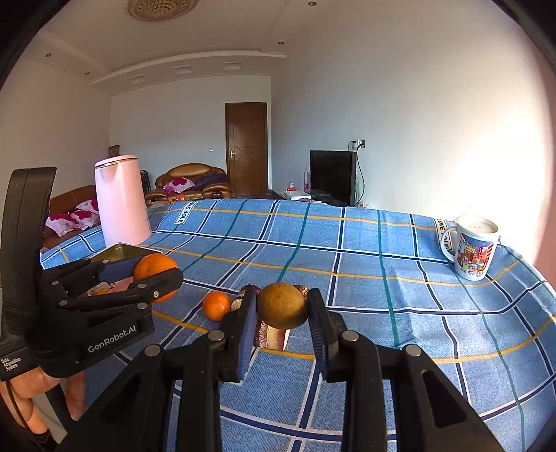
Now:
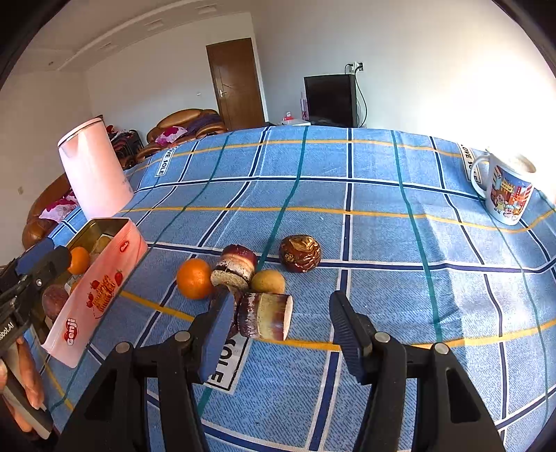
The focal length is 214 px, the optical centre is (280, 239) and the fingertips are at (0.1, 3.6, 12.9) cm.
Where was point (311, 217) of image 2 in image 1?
[306, 275]
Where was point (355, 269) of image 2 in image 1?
[336, 311]
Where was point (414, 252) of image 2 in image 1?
[383, 302]
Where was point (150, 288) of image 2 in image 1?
[173, 308]
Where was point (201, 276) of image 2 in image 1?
[224, 302]
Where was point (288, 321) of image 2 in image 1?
[286, 340]
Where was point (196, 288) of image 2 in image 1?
[219, 310]
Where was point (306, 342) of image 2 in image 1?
[298, 354]
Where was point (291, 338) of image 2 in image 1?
[287, 351]
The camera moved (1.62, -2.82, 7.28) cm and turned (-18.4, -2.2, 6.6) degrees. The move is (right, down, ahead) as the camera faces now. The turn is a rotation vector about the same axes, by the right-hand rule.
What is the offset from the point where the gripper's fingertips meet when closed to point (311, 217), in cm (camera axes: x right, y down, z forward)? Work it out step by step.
In image 1: (306, 275)
Lens distortion: too large to triangulate
Depth ≈ 24.3 cm
Right of the camera = (x - centre x) × depth / focal length = (311 - 280) × 24.3 / 214 = 3.5 cm
Down from the camera = (y - centre y) × depth / focal length = (217 - 239) × 24.3 / 214 = -2.5 cm
Offset = (right, down, depth) - fingertips = (3.5, -2.5, 24.3) - (0.1, 3.6, 12.9) = (3.4, -6.1, 11.4) cm
Is that point where the fingertips would close? no
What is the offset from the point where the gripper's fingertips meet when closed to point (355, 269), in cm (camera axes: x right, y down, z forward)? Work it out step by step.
In image 1: (336, 311)
Lens distortion: too large to triangulate
Depth ≈ 17.9 cm
Right of the camera ≈ 6.6 cm
Down from the camera ≈ 2.6 cm
Offset = (right, down, depth) - fingertips = (6.6, 2.6, 17.9) - (0.1, 3.6, 12.9) = (6.5, -1.0, 5.0) cm
Is that point where the fingertips would close? no
